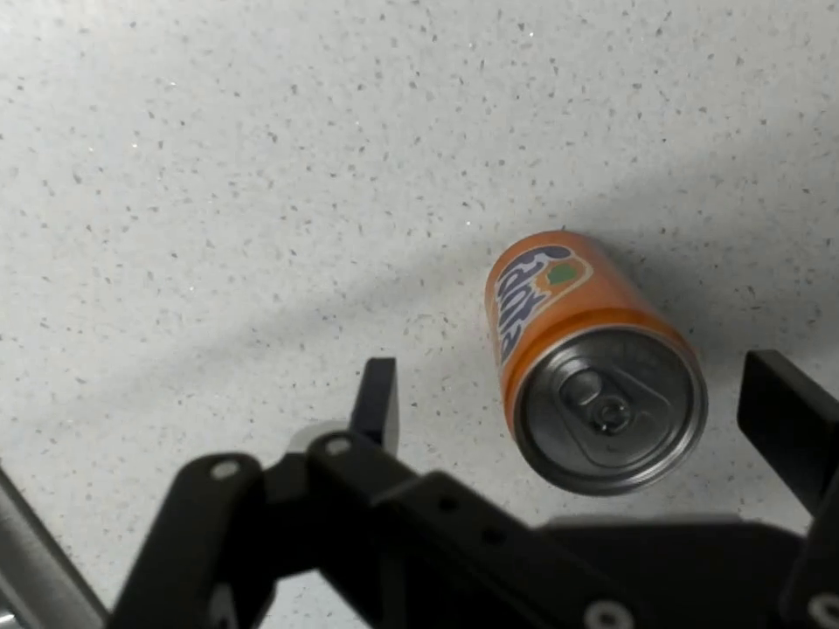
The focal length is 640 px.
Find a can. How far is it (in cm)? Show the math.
Position in the image: (605, 396)
Edges: (510, 431), (649, 305)
Apparent size = √((649 - 510)² + (431 - 305)²) = 188 px
True size ≈ 5.3 cm
Distance = focal length · true size / apparent size = 640 · 5.3 / 188 = 18.0 cm
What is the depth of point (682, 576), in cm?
8.3
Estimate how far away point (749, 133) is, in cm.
25.2
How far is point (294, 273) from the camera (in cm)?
27.0
